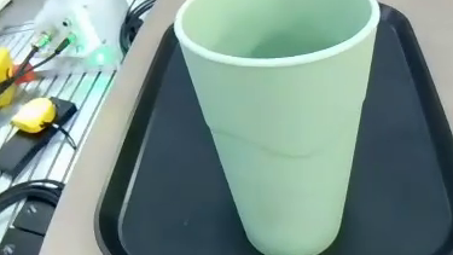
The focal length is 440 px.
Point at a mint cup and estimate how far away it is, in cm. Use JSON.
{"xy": [277, 41], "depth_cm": 23.4}
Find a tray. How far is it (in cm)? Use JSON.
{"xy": [167, 207], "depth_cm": 31.3}
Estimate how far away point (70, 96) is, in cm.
65.6
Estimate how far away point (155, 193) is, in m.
0.322
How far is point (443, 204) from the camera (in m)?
0.295
